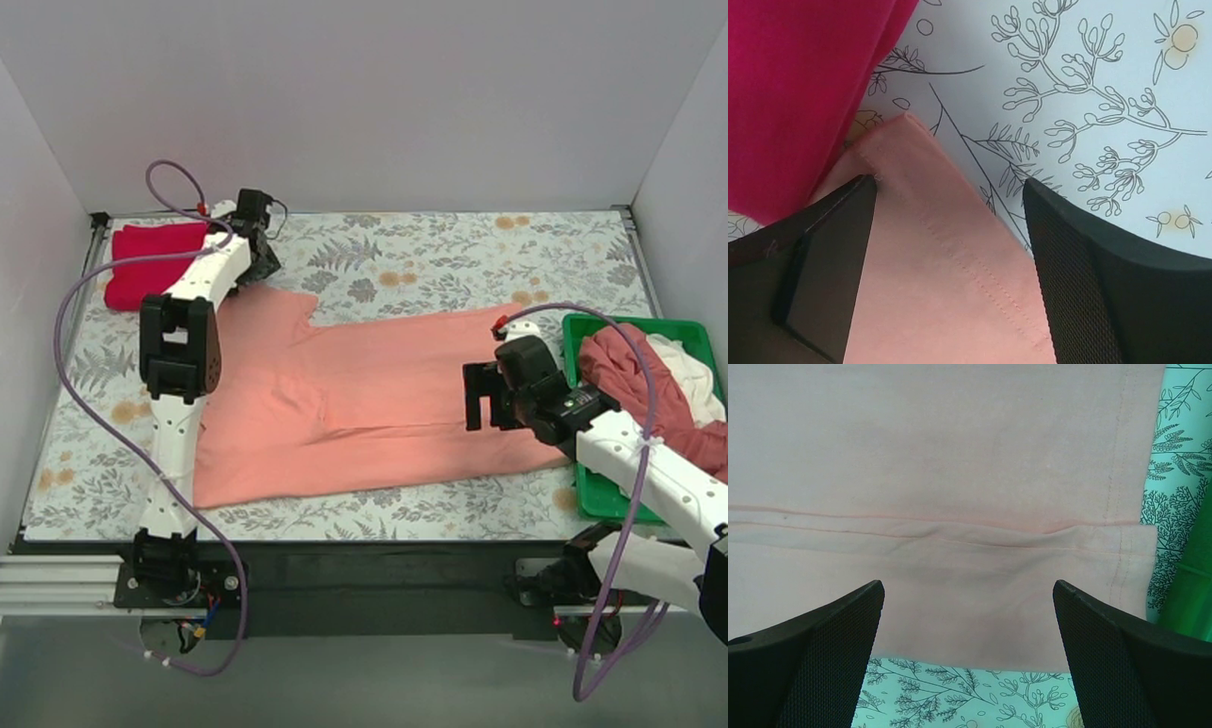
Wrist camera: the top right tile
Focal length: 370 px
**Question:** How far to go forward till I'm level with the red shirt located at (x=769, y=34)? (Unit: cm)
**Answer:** About 1.2 cm.

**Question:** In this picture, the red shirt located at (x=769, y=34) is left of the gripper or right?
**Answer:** Left.

